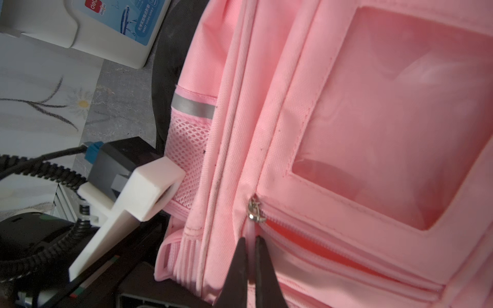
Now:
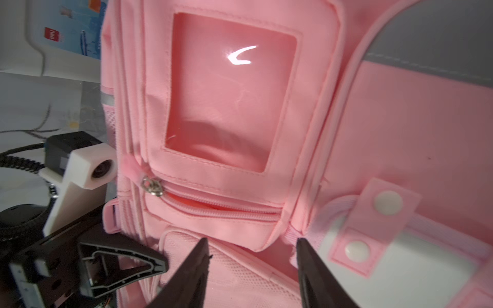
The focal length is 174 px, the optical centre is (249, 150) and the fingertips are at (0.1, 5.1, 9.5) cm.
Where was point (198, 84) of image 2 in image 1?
[350, 103]
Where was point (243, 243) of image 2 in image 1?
out of view
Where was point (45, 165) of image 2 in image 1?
[87, 179]
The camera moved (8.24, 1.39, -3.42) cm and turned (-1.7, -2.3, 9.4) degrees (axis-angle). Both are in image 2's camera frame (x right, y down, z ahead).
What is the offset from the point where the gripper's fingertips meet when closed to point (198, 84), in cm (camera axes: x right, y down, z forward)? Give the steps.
In image 1: (350, 103)
Lens distortion: small
Corrected for the turn = (350, 103) rotated by (1.7, 2.3, -9.4) degrees = (351, 79)
Disparity in x = 351 - 198 = 153 px
Pixels from centre = 351 - 249 = 102 px
Depth = (focal length * move right - pixels from centre * move ahead) / disparity = (174 * 8.24 - 102 * (-3.42)) / 153 = (1433.76 - (-348.84)) / 153 = 1782.6 / 153 = 11.7 cm
Right of the camera: about -3.5 cm
Down from the camera: about -4.1 cm
From the fingertips = (right, down, depth) - fingertips = (-3.5, -4.1, 11.7) - (0.1, 5.1, 9.5) = (-3.6, -9.2, 2.2) cm
Would the fingertips close on that exact spot? no
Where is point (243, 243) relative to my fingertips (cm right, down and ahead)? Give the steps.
In image 1: out of view, so can't triangulate
Depth: about 12.7 cm
Right of the camera: about -0.5 cm
Down from the camera: about 6.4 cm
From the fingertips = (right, down, depth) - fingertips = (-0.5, 6.4, 12.7) - (0.1, 5.1, 9.5) = (-0.6, 1.3, 3.2) cm
Would the fingertips close on that exact spot? no
